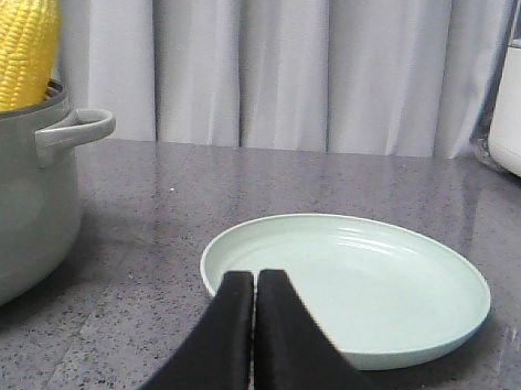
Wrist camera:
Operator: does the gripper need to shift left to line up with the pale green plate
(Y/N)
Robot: N
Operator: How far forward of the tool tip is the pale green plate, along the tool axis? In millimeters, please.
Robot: About 236 mm along the axis.
